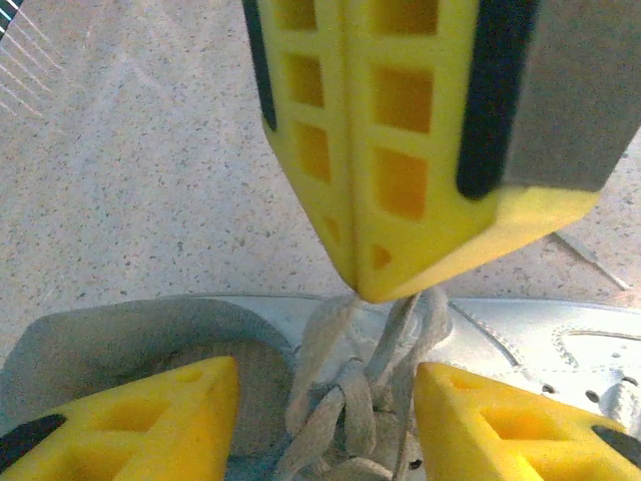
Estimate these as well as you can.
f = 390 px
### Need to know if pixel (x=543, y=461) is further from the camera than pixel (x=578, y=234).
no

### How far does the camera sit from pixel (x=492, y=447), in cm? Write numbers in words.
six centimetres

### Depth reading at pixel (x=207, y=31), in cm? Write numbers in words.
thirty-four centimetres

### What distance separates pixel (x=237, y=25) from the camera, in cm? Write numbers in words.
thirty-four centimetres

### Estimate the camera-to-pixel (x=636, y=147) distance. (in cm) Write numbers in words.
twenty-two centimetres

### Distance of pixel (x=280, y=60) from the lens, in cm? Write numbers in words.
six centimetres

